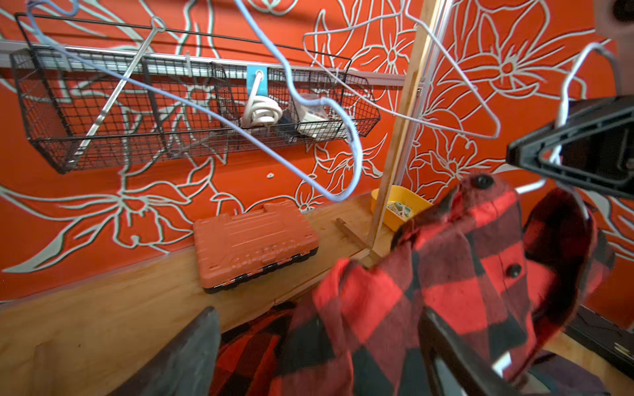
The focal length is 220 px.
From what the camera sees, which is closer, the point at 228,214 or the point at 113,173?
the point at 113,173

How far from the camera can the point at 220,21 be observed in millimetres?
421

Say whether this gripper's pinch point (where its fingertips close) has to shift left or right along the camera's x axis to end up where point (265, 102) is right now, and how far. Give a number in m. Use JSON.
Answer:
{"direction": "left", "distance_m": 0.085}

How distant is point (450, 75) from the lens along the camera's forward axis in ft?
2.45

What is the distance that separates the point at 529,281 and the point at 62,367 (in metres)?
0.63

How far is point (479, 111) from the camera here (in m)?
0.70

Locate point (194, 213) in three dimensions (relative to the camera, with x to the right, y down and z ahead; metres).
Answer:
(-0.317, 0.050, 0.555)

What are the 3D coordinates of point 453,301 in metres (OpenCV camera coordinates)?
(0.096, 0.075, 0.162)

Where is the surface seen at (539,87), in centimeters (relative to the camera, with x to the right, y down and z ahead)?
(57.1, -25.4, 57.9)

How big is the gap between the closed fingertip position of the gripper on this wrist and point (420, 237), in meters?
0.10

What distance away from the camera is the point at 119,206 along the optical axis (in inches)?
18.14

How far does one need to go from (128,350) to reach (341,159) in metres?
0.66

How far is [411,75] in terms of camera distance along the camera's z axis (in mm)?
399

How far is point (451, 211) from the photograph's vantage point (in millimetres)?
168

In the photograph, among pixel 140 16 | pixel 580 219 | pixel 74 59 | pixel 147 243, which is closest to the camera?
pixel 580 219

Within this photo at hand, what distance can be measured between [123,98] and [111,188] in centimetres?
17.2

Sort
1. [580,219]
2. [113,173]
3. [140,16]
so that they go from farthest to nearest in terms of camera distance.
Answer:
[113,173]
[140,16]
[580,219]

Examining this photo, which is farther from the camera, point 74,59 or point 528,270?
point 74,59

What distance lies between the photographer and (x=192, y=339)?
0.239 feet

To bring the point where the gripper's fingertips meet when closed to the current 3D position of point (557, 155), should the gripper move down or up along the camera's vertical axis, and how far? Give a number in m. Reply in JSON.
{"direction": "up", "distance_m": 0.075}

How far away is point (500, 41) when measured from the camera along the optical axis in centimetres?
62.5

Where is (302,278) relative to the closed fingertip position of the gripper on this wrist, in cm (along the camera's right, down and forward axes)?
(-4.2, 13.8, 42.2)

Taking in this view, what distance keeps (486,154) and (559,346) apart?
0.48 metres

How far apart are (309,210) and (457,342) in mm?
701

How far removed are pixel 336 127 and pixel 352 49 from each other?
0.26m

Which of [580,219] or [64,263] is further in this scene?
[64,263]

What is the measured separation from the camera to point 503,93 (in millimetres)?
644
